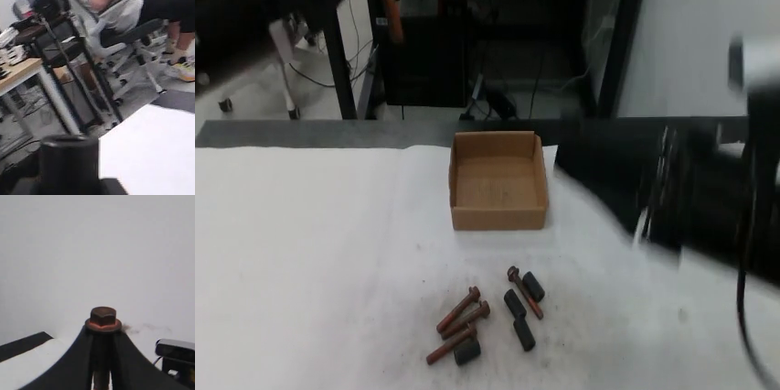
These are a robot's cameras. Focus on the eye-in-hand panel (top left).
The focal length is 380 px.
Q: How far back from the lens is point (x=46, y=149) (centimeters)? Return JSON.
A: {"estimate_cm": 10.8}
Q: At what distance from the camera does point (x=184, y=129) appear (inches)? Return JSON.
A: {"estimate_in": 29.3}
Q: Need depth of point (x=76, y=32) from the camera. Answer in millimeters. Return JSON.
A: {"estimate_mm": 2320}
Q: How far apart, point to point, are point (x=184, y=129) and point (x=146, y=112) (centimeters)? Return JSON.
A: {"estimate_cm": 14.7}
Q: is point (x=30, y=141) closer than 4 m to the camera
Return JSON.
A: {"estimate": true}
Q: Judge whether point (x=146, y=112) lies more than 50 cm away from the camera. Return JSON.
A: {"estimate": true}
